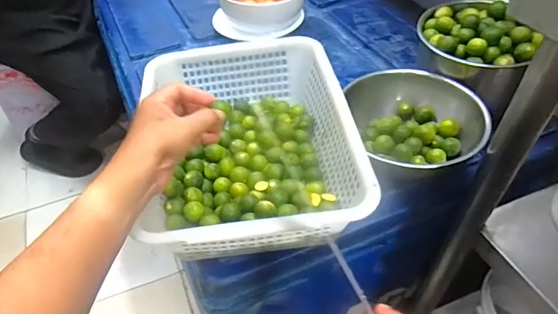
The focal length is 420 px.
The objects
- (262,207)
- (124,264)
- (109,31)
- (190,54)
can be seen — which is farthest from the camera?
(124,264)

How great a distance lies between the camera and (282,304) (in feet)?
1.85

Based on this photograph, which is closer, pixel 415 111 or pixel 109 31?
pixel 415 111

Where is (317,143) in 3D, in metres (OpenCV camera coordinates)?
(0.054, -0.019, 0.597)

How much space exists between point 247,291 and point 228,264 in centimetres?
4.7

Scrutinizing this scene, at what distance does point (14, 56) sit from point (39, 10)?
0.465 feet

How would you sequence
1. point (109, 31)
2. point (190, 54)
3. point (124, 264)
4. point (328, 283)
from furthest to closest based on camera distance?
point (124, 264)
point (109, 31)
point (190, 54)
point (328, 283)

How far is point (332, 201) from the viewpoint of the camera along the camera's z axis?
0.52 meters

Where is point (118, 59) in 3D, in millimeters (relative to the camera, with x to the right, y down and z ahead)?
(-331, -201, 842)

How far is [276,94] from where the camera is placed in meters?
0.69

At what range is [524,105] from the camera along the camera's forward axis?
440 millimetres

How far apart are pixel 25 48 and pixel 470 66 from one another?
1.06 meters

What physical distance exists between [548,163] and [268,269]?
1.337 ft

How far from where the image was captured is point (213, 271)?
1.590 ft

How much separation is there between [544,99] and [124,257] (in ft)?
3.26

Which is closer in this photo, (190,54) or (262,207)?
(262,207)

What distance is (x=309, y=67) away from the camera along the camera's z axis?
640 mm

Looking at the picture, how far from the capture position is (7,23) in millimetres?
1045

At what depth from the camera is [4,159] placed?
133.3cm

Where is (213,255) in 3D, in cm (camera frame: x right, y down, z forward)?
(-7.6, 11.4, 47.3)

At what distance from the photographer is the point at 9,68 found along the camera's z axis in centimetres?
117.3

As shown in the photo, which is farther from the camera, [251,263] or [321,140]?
[321,140]

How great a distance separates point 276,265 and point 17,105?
117.2 cm
